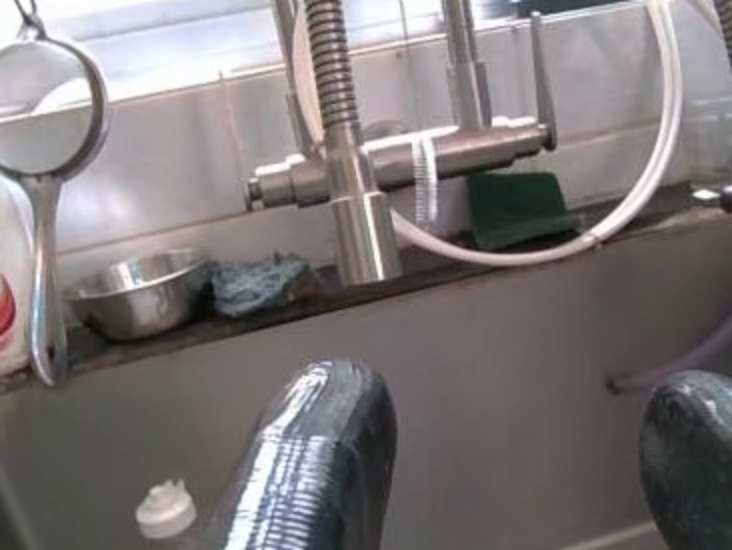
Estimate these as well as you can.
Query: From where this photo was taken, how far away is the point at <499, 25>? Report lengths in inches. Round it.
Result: 20 inches
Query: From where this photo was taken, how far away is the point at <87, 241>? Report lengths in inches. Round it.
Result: 20 inches
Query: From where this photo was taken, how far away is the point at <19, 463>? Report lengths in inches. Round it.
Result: 19 inches
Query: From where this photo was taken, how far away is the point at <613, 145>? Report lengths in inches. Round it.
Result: 22 inches
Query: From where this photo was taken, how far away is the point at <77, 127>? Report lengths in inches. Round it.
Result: 19 inches
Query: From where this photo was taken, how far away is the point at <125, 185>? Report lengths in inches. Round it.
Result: 20 inches
